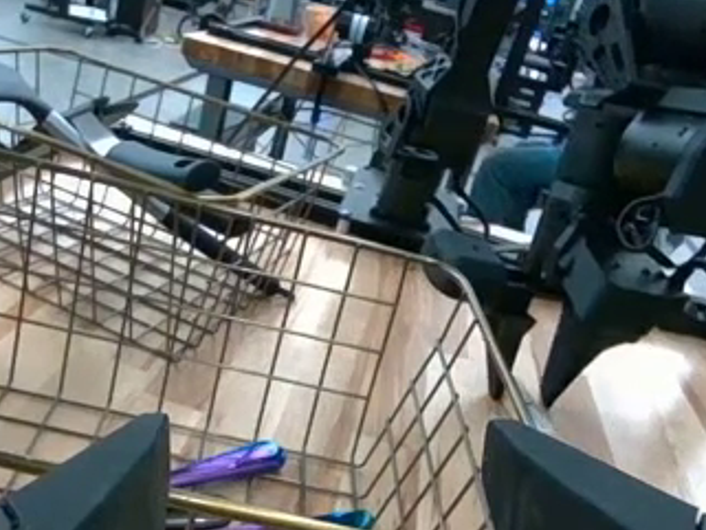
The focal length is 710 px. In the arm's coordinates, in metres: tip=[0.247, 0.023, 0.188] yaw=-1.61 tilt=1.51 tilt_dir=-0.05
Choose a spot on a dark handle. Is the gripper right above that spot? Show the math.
Dark handle: pixel (196, 174)
Spot straight below the gripper: below the picture
Error right in the picture ≈ -0.047 m
Error up in the picture ≈ 0.296 m
Picture right, in the arm's axes = (cos(yaw), sin(yaw)) = (cos(-1.61), sin(-1.61)) = (-0.039, -0.999)
Picture up, in the arm's axes = (-sin(yaw), cos(yaw)) = (0.999, -0.039)
Move = error right × picture right + error up × picture up = -0.047 × (-0.039, -0.999) + 0.296 × (0.999, -0.039) = (0.298, 0.035) m
Goal = tip + move = (0.247, 0.023) + (0.298, 0.035) = (0.545, 0.058) m
Length of the move = √(0.298² + 0.035²) = 0.300 m
Lined up (within 0.02 m)? 0.300 ≥ 0.02, so no
